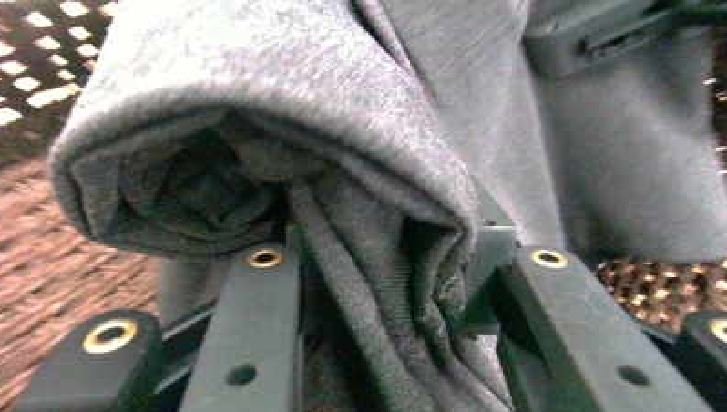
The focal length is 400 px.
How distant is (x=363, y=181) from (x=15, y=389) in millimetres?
157

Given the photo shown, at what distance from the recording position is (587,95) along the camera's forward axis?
16.4 centimetres

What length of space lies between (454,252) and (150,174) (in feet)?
0.218

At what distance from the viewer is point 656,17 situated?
4.53 inches

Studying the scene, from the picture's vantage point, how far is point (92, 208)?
0.081 m

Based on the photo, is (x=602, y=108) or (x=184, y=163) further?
(x=602, y=108)

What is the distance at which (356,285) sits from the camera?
8.5 cm

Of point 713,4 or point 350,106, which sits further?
point 713,4

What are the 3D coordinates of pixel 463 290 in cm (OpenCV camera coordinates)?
(2.1, 1.8, 8.5)

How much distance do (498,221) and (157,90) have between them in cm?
6.7

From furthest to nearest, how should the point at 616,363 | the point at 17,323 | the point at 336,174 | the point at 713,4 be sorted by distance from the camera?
the point at 17,323, the point at 713,4, the point at 336,174, the point at 616,363

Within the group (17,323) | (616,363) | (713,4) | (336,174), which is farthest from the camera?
(17,323)

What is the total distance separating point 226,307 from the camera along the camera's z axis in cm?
6.4

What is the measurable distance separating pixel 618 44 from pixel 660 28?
12mm

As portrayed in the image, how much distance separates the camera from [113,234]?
8.6cm

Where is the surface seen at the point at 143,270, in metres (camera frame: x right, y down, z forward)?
(-0.092, 0.027, 0.164)

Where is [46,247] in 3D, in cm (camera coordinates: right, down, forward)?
(-12.6, 1.6, 15.5)

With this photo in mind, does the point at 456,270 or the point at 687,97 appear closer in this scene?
the point at 456,270

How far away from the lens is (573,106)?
0.548 ft

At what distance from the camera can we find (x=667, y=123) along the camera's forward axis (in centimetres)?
16.3

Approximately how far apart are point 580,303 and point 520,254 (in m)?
0.016

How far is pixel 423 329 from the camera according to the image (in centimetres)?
8.9

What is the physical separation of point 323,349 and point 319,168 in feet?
0.134
